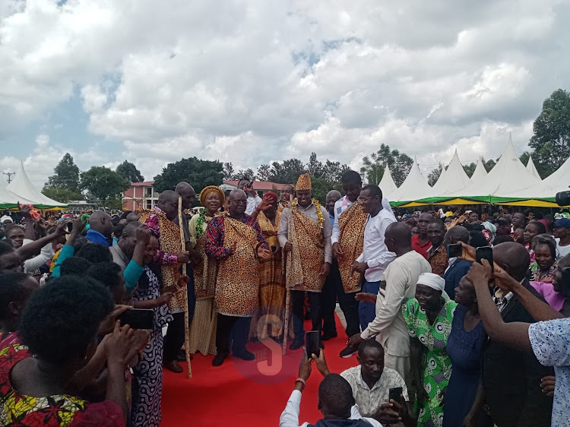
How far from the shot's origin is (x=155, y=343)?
310 centimetres

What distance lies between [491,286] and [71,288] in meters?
2.33

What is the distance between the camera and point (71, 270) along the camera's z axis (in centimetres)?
244

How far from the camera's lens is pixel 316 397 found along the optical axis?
12.6ft

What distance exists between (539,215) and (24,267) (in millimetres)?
18528

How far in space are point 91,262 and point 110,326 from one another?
77cm

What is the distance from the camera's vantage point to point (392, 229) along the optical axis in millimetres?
3561

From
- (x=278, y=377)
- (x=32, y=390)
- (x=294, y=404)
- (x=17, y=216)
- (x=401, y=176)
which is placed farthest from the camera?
(x=401, y=176)

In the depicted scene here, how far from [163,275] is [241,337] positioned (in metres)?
1.23

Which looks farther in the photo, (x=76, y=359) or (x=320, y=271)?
(x=320, y=271)

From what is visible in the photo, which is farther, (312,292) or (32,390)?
(312,292)

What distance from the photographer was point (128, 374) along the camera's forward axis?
8.48 ft

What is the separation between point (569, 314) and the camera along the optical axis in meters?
2.52

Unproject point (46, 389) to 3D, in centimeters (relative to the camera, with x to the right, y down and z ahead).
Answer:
(-88, 65, 150)

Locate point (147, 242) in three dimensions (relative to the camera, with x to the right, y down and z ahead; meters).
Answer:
(-1.02, 0.22, 3.00)

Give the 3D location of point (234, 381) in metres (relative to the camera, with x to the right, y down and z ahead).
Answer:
(-0.51, 1.70, 4.12)

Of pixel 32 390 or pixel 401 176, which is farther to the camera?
pixel 401 176

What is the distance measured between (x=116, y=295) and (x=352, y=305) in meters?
3.63

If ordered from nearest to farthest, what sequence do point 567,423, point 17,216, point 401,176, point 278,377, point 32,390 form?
1. point 32,390
2. point 567,423
3. point 278,377
4. point 17,216
5. point 401,176

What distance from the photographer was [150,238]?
3.10m

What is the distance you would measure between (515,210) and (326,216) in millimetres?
17212

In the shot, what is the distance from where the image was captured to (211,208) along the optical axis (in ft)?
16.8

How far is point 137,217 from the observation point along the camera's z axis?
550cm
